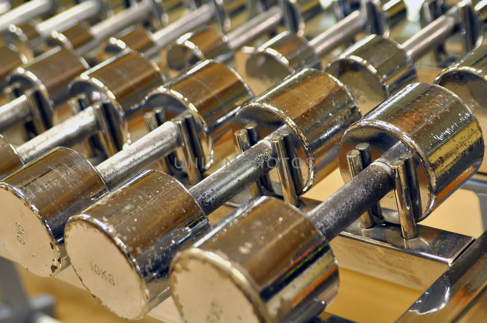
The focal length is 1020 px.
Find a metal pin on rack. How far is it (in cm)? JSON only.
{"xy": [404, 200], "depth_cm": 86.5}
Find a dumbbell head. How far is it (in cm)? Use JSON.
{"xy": [132, 242], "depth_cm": 79.7}
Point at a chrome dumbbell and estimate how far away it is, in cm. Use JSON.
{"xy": [191, 207], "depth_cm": 83.7}
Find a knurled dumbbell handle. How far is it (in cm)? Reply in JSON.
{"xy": [356, 195], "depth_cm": 84.9}
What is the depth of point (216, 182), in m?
0.888
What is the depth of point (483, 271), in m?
0.851
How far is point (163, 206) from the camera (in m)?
0.829
